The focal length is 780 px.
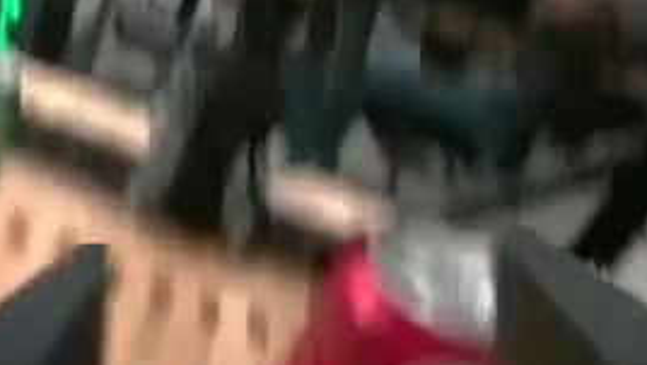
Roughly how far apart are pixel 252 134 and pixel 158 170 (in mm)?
108

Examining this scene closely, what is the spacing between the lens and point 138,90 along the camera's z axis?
260.6 centimetres

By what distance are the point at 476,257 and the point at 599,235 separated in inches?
19.62

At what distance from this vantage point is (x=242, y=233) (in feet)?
2.566

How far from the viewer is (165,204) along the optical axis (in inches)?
29.75

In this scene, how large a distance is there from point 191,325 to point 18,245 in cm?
10.1

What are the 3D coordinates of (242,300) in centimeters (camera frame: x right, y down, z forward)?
(-4.7, 6.6, 44.1)

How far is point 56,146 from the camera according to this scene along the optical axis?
0.773 m

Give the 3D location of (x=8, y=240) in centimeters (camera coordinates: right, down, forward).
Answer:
(-16.7, 3.1, 39.4)

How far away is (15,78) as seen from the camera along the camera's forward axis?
62.1cm

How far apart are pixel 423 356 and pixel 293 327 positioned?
199 millimetres

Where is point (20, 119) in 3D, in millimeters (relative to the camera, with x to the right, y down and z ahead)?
(-318, -65, 780)

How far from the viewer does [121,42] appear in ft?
8.995

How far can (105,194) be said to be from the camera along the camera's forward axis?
744mm

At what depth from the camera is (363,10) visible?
36.9cm

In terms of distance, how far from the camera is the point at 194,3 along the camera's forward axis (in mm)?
2968
